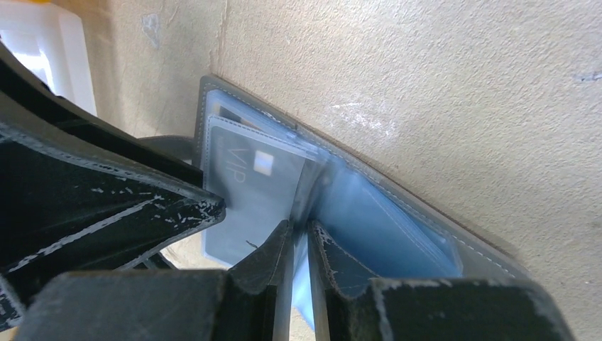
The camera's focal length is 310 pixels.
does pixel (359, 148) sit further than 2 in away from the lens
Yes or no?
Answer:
Yes
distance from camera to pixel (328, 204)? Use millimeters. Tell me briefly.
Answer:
From the lens, pixel (328, 204) is about 137 mm away.
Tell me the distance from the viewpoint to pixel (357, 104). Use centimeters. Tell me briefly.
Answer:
Pixel (357, 104) lies at roughly 11.8 cm from the camera.
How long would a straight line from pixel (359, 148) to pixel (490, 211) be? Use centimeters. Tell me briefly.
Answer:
The Euclidean distance from pixel (359, 148) to pixel (490, 211) measures 5.2 cm.
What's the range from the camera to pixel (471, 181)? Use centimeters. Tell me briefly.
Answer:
The distance between the lens and pixel (471, 181) is 10.6 cm.
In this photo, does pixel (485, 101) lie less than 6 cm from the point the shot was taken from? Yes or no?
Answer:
No
